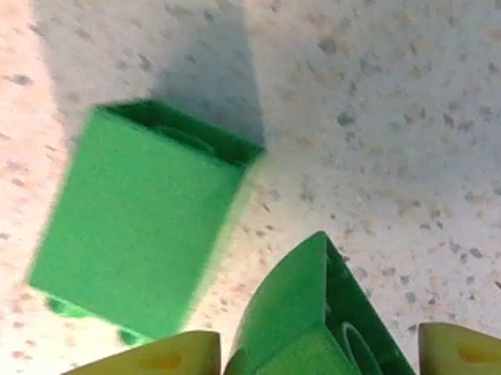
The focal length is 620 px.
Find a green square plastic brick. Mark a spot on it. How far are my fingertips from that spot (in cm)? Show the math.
Where the fingertips would meet: at (317, 358), depth ~ 9.3 cm
Green square plastic brick: at (151, 190), depth ~ 11.5 cm
Forward = object depth - fingertip depth = 11.5 - 9.3 = 2.2 cm
Right of the fingertips ~ -3.1 cm
Down from the fingertips ~ -2.3 cm
Distance = sqrt(forward**2 + right**2 + down**2) = sqrt(2.2**2 + (-3.1)**2 + (-2.3)**2) = 4.4 cm
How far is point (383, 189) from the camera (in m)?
0.144
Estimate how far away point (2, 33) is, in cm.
14.6
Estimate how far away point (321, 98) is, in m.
0.143
